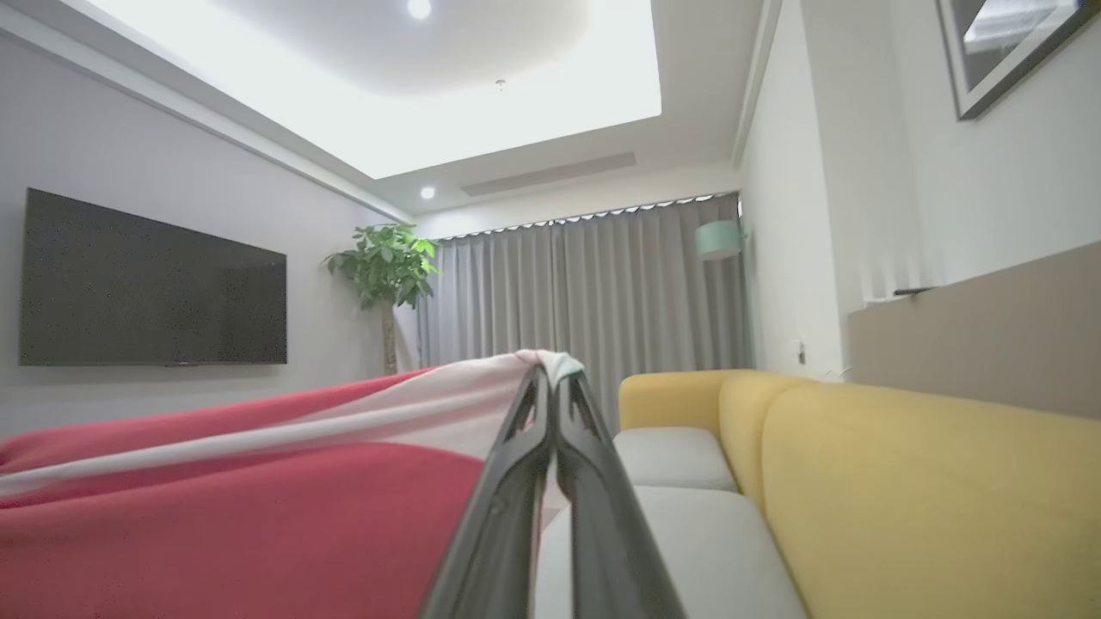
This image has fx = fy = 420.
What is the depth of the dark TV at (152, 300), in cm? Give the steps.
Physical size ≈ 70.3 cm
Endpoints: (152, 365), (153, 220)
Size in pixels = √((153 − 152)² + (365 − 220)²) = 145 px
Depth = focal length × physical size ÷ size in pixels = 420 × 70.3 ÷ 145 = 203.6 cm
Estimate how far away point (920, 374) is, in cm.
95.9
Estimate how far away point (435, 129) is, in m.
2.84
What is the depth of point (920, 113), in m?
1.28
